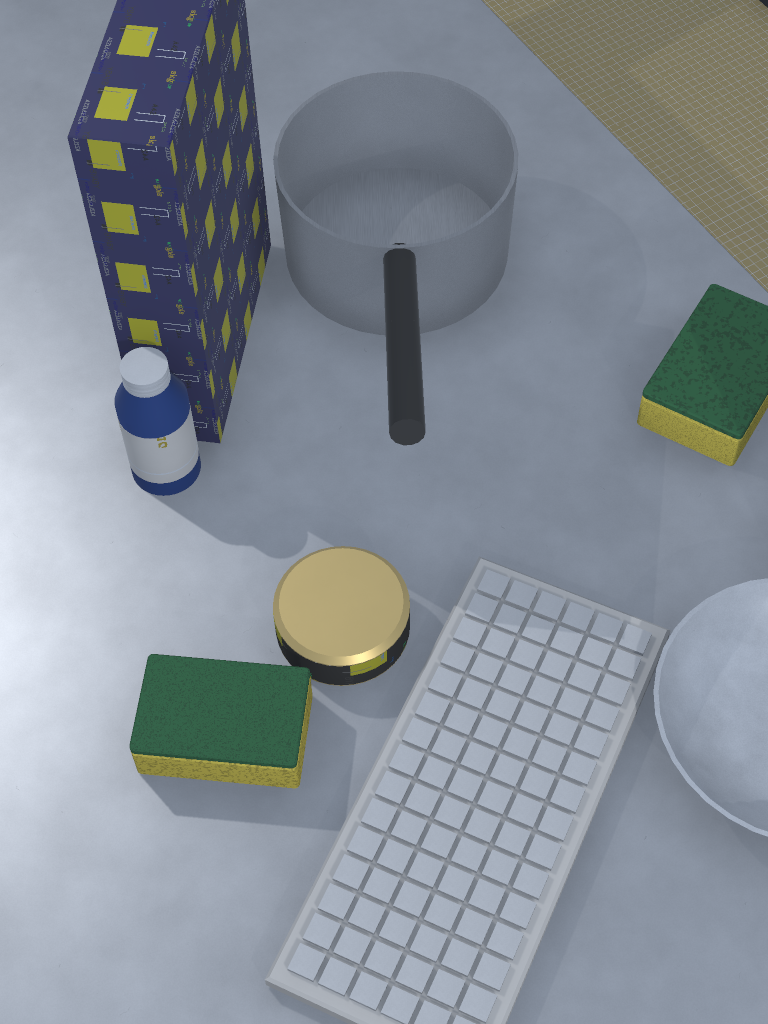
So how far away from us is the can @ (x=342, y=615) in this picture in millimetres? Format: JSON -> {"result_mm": 991}
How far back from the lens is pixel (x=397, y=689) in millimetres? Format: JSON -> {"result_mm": 1002}
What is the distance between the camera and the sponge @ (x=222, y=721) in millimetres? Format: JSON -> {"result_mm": 953}
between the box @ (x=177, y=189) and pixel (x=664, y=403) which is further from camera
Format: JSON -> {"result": "pixel (x=664, y=403)"}
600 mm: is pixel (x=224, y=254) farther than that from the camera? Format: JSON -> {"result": true}
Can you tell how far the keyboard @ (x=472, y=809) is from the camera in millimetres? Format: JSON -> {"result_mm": 944}
